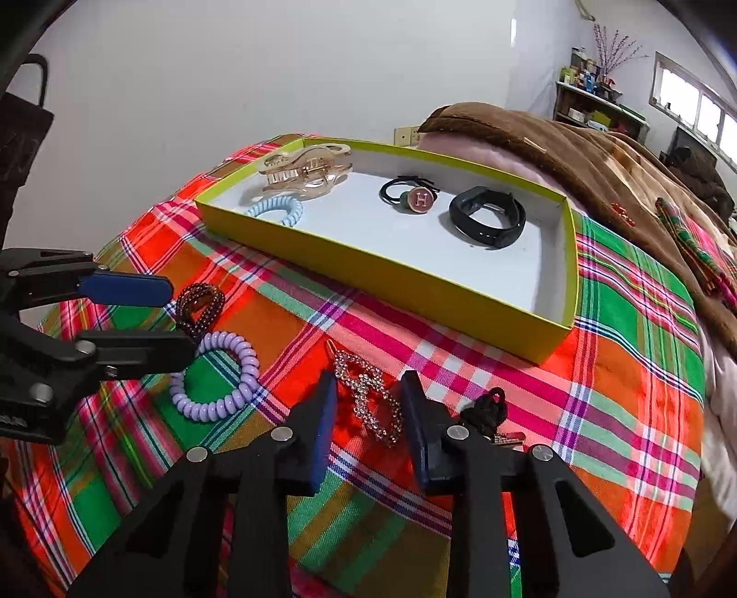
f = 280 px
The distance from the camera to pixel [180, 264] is 19 cm.
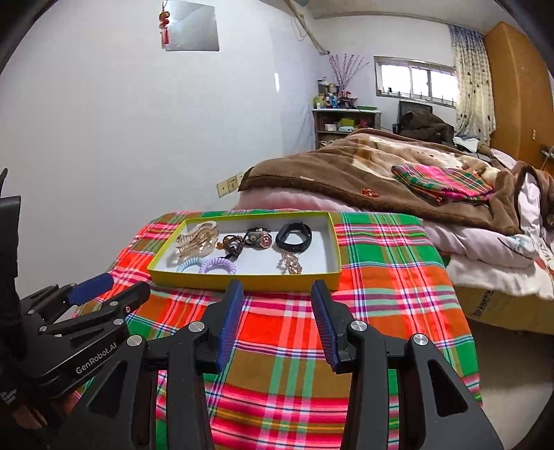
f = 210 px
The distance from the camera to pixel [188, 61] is 82 cm.
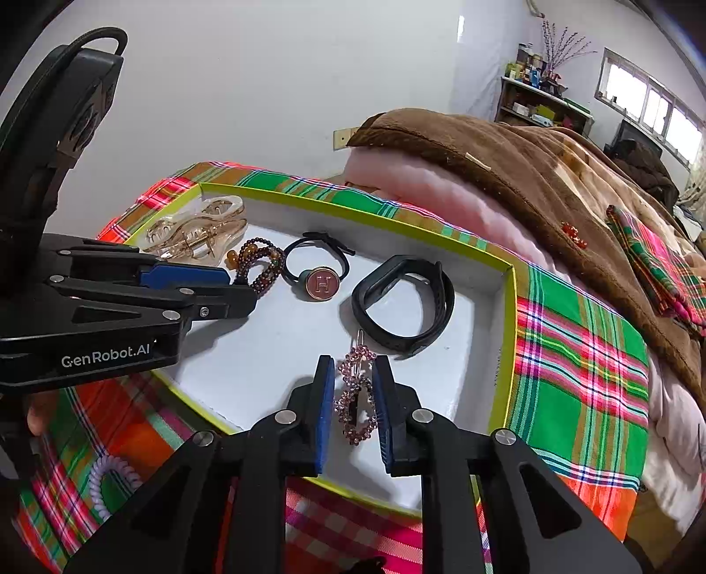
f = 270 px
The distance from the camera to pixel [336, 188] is 25 cm.
